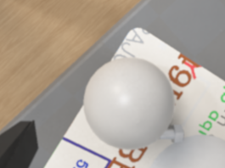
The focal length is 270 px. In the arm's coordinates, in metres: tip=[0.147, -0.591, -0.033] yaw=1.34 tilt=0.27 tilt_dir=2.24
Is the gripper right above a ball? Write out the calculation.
Ball: at (129, 103)
Spot straight below the gripper: (145, 105)
Error right in the image ≈ -0.008 m
Error up in the image ≈ 0.001 m
Image right, in the arm's axes = (cos(yaw), sin(yaw)) = (cos(1.34), sin(1.34)) = (0.229, 0.973)
Image up, in the arm's axes = (-sin(yaw), cos(yaw)) = (-0.973, 0.229)
Move = error right * image right + error up * image up = -0.008 * (0.229, 0.973) + 0.001 * (-0.973, 0.229) = (-0.003, -0.008) m
New position = tip + move = (0.147, -0.591) + (-0.003, -0.008) = (0.144, -0.599) m
Distance to move = sqrt((-0.003)^2 + (-0.008)^2) = 0.009 m
Lined up (within 0.02 m)? 0.009 < 0.02, so yes
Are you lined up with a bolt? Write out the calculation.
Bolt: at (174, 133)
Spot straight below the gripper: (145, 105)
Error right in the image ≈ 0.033 m
Error up in the image ≈ -0.040 m
Image right, in the arm's axes = (cos(yaw), sin(yaw)) = (cos(1.34), sin(1.34)) = (0.229, 0.973)
Image up, in the arm's axes = (-sin(yaw), cos(yaw)) = (-0.973, 0.229)
Move = error right * image right + error up * image up = 0.033 * (0.229, 0.973) + (-0.040) * (-0.973, 0.229) = (0.046, 0.023) m
New position = tip + move = (0.147, -0.591) + (0.046, 0.023) = (0.193, -0.568) m
Distance to move = sqrt(0.046^2 + 0.023^2) = 0.051 m
Lined up (within 0.02 m)? 0.051 >= 0.02, so no
